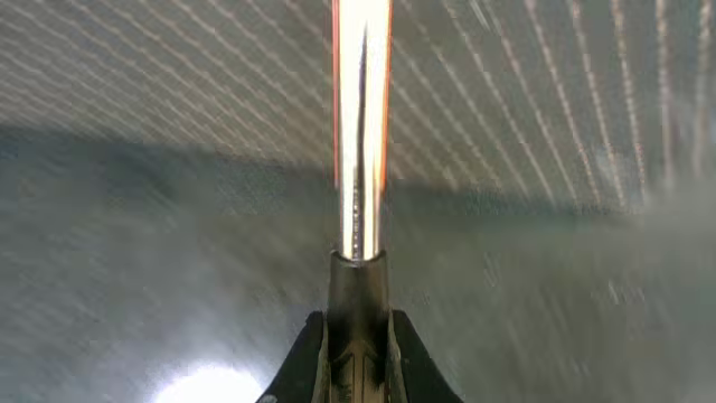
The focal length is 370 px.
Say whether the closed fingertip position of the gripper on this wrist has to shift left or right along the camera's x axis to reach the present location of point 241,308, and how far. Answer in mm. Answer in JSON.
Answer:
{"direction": "left", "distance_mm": 96}

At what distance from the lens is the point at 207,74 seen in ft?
0.86

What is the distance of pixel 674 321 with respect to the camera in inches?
13.31

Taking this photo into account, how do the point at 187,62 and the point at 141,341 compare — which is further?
the point at 141,341

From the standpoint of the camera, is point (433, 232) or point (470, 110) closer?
point (470, 110)

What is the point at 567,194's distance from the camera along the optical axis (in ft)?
1.17

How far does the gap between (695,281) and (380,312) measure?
423mm

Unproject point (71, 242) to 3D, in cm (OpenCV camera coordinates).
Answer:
(-24.1, 3.2, 30.8)

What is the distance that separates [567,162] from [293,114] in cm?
23.7

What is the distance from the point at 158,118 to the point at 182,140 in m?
0.03

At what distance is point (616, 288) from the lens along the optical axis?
34.4cm

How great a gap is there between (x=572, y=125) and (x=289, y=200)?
24.2 centimetres

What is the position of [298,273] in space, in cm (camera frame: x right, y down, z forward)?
(-5.0, 5.9, 31.8)

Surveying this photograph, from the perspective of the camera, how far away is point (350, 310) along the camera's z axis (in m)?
0.08

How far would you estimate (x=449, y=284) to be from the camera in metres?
0.33

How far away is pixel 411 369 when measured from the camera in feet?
0.23

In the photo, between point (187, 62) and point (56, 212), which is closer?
point (187, 62)

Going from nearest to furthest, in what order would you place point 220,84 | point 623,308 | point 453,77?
point 453,77 → point 220,84 → point 623,308

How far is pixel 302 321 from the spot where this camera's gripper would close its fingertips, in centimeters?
22.1

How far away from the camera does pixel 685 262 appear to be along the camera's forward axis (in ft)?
1.18

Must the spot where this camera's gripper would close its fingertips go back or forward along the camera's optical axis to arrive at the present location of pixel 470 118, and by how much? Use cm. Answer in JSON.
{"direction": "forward", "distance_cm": 18.0}

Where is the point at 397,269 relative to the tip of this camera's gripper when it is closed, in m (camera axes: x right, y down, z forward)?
(0.037, 0.027, 0.229)

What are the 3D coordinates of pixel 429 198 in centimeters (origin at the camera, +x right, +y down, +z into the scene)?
(7.0, -0.6, 35.4)

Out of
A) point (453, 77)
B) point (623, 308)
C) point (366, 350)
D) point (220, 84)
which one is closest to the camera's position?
point (366, 350)

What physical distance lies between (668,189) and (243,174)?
1.329 feet

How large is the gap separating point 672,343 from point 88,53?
53.6 cm

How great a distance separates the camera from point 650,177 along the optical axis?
0.33 meters
